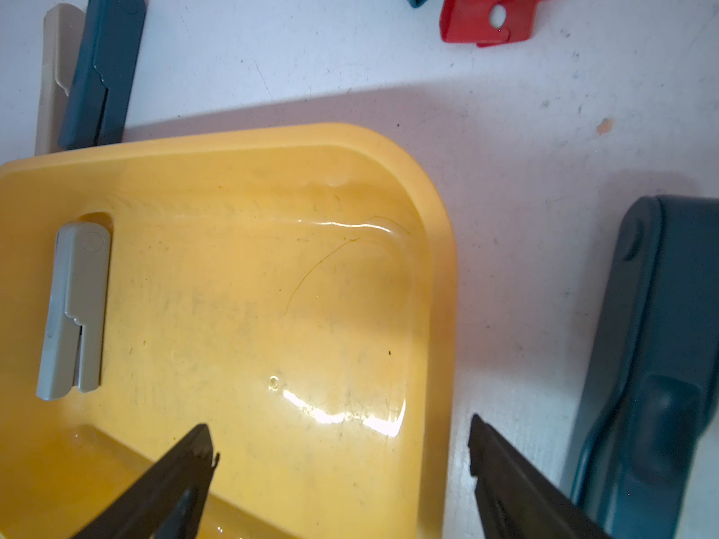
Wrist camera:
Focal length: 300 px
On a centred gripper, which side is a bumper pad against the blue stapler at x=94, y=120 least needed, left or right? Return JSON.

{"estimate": "right"}

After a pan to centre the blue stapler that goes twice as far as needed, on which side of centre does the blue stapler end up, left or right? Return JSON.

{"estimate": "right"}

